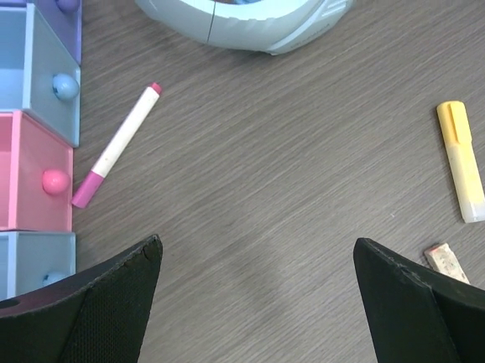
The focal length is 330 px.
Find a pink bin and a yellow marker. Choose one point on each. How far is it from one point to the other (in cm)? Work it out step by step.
Pink bin: at (35, 159), depth ≈ 21.6 cm
Yellow marker: at (453, 115), depth ≈ 30.7 cm
Offset in the image plane ≈ 33.3 cm
Depth offset = 30.7 − 21.6 = 9.1 cm
Straight-line distance = √(offset in the image plane² + depth offset²) = √(33.3² + 9.1²) = 34.5 cm
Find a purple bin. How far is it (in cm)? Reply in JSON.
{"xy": [61, 14], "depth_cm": 25.6}
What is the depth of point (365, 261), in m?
0.136
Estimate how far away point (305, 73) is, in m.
0.313
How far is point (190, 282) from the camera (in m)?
0.270
